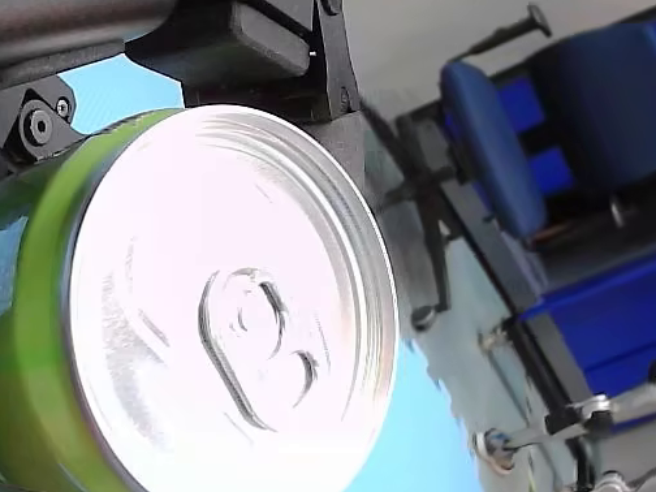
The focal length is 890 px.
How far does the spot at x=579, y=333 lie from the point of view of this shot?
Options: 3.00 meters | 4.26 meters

3.00 meters

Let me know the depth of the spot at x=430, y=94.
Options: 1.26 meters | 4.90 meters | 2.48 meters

2.48 meters

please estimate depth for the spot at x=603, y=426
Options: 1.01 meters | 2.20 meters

2.20 meters

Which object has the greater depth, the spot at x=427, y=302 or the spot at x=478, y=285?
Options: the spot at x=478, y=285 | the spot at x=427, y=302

the spot at x=478, y=285

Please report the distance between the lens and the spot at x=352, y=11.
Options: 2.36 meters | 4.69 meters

2.36 meters

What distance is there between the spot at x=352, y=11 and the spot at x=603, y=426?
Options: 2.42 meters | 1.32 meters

1.32 meters

